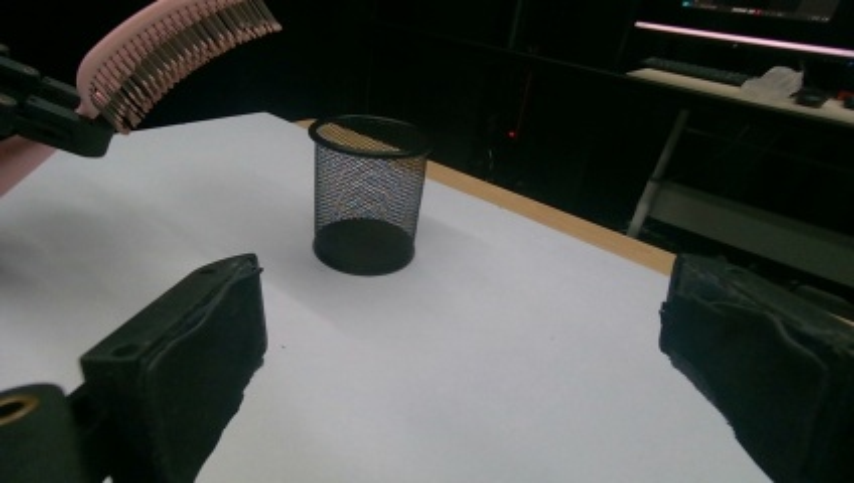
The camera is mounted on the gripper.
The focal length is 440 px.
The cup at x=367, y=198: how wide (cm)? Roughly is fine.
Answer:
Approximately 8 cm.
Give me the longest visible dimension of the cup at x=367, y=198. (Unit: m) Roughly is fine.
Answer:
Approximately 0.13 m.
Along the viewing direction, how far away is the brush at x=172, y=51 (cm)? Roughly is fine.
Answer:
Approximately 25 cm.
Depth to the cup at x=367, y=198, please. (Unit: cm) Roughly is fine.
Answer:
Approximately 30 cm.
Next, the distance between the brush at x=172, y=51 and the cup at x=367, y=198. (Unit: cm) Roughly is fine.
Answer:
Approximately 14 cm.
